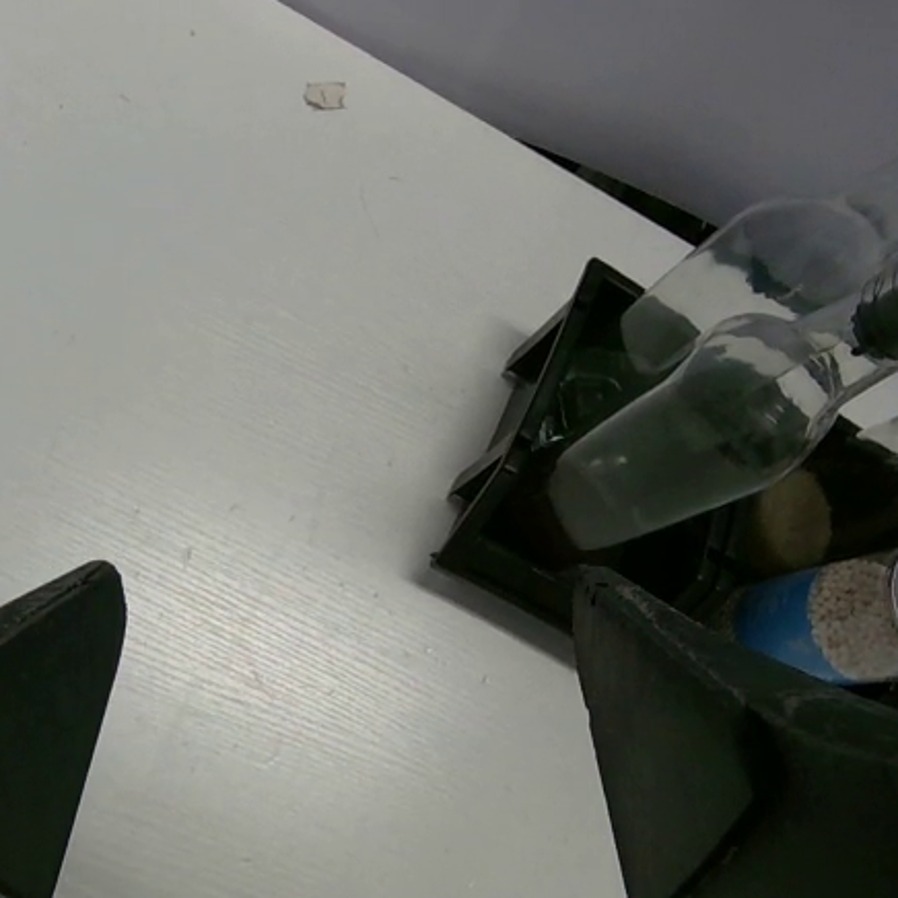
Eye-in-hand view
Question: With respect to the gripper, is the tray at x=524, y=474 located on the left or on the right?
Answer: Right.

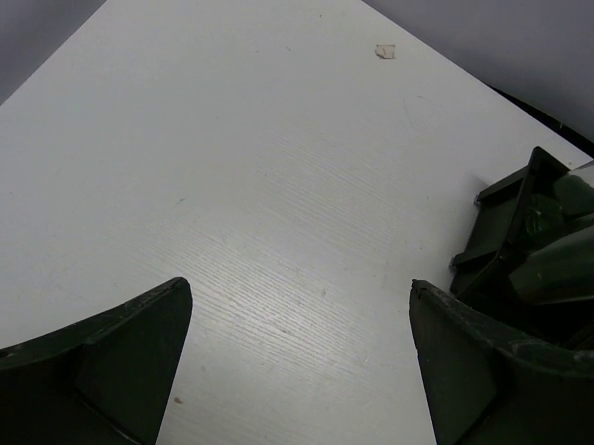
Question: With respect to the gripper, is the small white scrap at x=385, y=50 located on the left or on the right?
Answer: Right.

